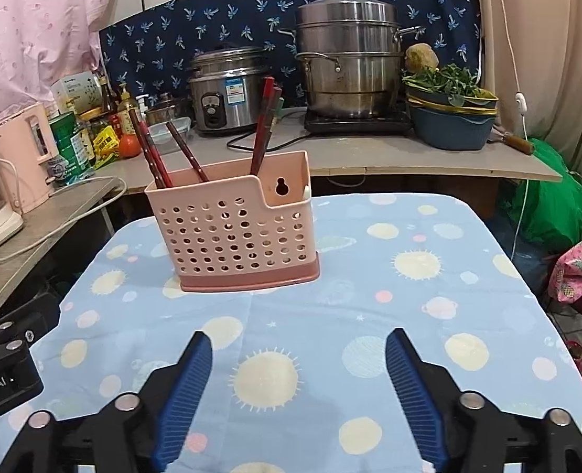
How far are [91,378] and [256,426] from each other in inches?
8.12

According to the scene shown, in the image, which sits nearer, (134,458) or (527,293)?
(134,458)

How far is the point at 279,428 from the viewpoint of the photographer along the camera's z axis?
0.789ft

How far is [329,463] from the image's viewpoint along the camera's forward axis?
0.208m

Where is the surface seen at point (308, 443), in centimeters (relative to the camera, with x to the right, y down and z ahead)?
(1.3, 16.8, 22.5)

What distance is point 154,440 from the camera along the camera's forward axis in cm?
6.1

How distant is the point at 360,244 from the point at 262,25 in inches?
36.80

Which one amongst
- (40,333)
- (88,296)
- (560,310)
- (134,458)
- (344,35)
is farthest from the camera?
(560,310)

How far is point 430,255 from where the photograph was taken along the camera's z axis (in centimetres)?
41.1

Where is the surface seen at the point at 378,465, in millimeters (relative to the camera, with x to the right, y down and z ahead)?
(67, 176, 198)

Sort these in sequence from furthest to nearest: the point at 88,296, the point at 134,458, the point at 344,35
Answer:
the point at 344,35, the point at 88,296, the point at 134,458

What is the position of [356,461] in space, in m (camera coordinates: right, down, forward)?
(0.051, 0.175, 0.205)

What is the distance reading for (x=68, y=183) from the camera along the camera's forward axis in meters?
0.764

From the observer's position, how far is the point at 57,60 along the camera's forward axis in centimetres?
81.7

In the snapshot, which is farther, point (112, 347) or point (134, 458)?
point (112, 347)

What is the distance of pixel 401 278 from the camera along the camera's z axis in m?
0.380

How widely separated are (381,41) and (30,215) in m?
0.940

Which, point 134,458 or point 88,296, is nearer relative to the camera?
point 134,458

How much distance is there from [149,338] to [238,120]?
28.09 inches

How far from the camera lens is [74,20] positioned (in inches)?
31.02

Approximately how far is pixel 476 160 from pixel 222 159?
59.3cm

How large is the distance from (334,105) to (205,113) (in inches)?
14.62

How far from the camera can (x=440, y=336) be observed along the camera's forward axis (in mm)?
294
